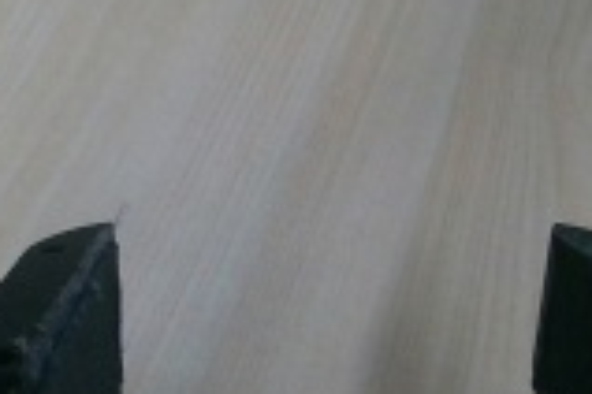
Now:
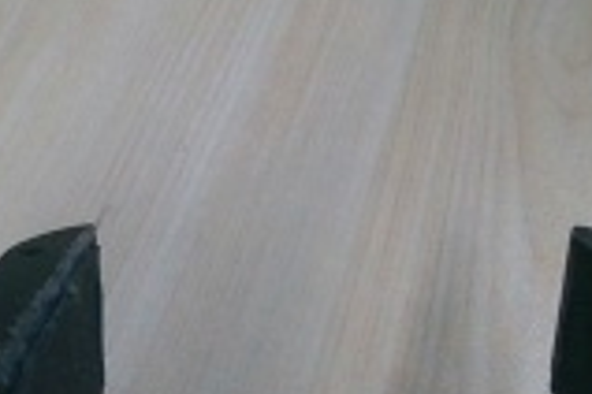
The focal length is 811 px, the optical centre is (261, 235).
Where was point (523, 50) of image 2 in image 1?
[559, 85]
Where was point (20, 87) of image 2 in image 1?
[95, 103]
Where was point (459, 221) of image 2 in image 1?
[503, 237]
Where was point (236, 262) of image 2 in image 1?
[299, 267]
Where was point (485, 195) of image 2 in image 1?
[526, 214]
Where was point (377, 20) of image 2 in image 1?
[425, 53]
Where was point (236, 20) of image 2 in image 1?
[295, 49]
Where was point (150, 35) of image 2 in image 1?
[215, 59]
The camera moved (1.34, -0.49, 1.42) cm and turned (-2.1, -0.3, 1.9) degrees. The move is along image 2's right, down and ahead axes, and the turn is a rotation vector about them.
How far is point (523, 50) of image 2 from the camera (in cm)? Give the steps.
Match in image 1: (559, 85)
Lens distortion: small
With the camera's turn undone = (559, 85) rotated by (2.1, 0.3, -1.9) degrees = (560, 44)
Disparity in x = 560 - 523 = 37 px
Pixels from centre = 560 - 261 = 299 px
Depth = (focal length * move right - pixels from centre * move ahead) / disparity = (811 * 1.34 - 299 * 1.42) / 37 = (1086.74 - 424.58) / 37 = 662.16 / 37 = 17.9 cm
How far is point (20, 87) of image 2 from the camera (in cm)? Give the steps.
Match in image 1: (95, 103)
Lens distortion: small
With the camera's turn undone = (95, 103) rotated by (2.1, 0.3, -1.9) degrees = (94, 78)
Disparity in x = 94 - 20 = 74 px
Pixels from centre = 94 - 261 = -167 px
Depth = (focal length * move right - pixels from centre * move ahead) / disparity = (811 * 1.34 - (-167) * 1.42) / 74 = (1086.74 - (-237.14)) / 74 = 1323.88 / 74 = 17.9 cm
